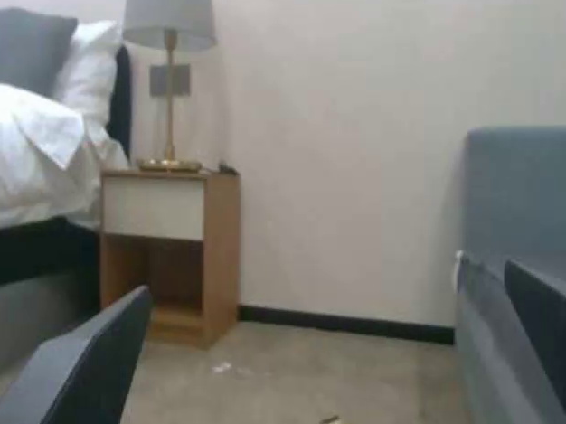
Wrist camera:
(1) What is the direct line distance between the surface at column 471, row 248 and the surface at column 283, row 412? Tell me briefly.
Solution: It's about 0.72 meters.
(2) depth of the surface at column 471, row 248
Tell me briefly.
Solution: 1.38 meters, roughly.
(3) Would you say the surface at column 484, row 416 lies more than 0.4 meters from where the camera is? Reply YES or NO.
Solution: YES.
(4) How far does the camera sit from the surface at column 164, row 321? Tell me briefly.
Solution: Its depth is about 1.51 meters.
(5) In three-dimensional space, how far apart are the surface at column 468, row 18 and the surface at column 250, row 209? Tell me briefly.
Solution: ~0.93 meters
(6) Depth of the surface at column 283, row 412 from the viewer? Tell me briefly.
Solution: 1.10 meters from the camera.
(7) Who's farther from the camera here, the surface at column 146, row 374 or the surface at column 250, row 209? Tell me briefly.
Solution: It would be the surface at column 250, row 209.
